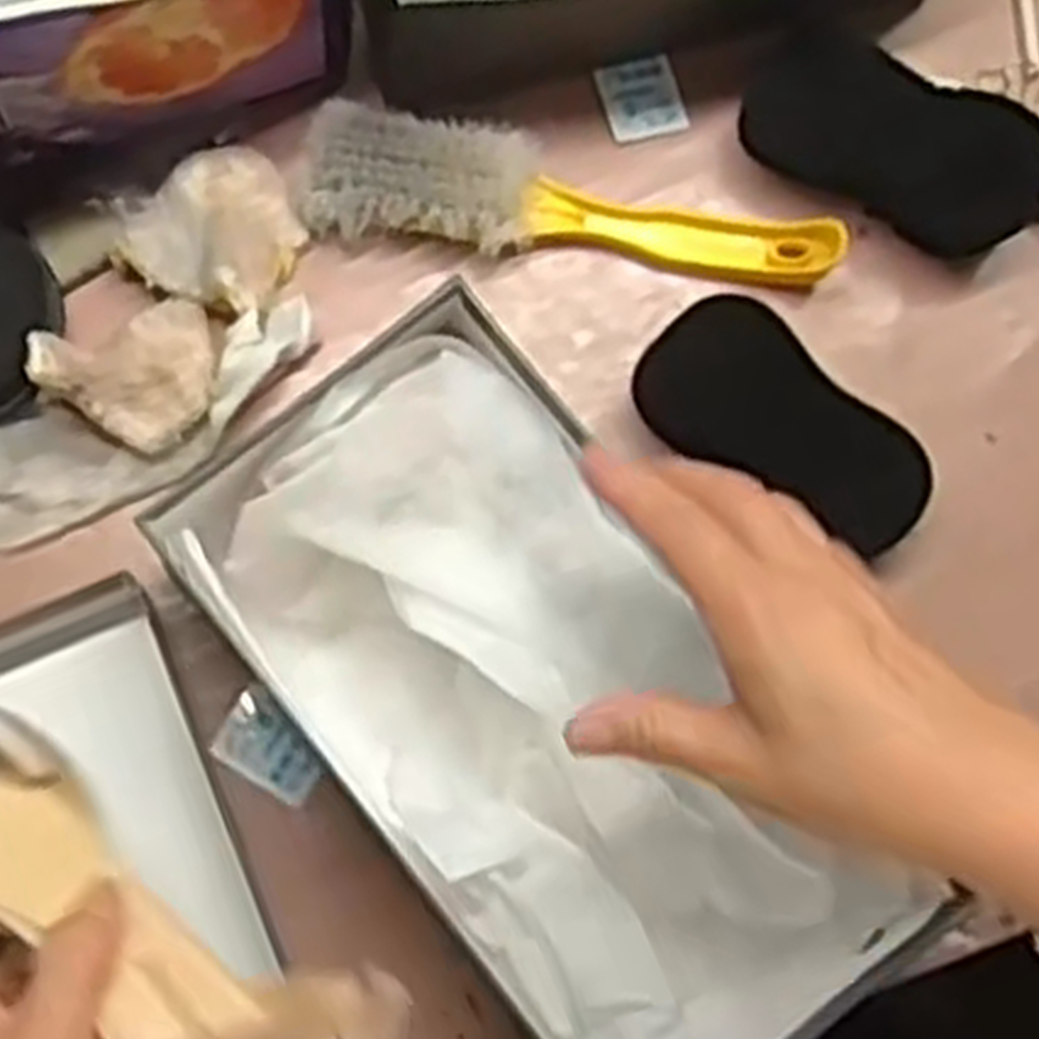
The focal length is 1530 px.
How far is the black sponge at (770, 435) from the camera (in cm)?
64.1
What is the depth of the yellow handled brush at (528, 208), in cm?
66.1
